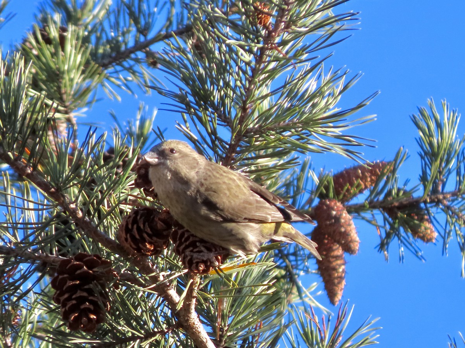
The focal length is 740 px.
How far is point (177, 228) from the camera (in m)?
0.488
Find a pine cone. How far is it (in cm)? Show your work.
Location: (82, 290)
Edge pixels: (81, 330), (83, 253)
Size in pixels = sqrt((83 - 81)**2 + (330 - 253)**2) = 77 px
True size ~ 4.7 cm
Depth = focal length * true size / size in pixels = 740 * 4.7 / 77 = 45.2 cm
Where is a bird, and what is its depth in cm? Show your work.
Location: (220, 201)
Edge pixels: (141, 159), (321, 258)
Size in pixels = sqrt((321 - 141)**2 + (258 - 159)**2) = 205 px
True size ~ 15.5 cm
Depth = focal length * true size / size in pixels = 740 * 15.5 / 205 = 56.0 cm
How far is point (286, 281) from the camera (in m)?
0.594
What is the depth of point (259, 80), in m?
0.483
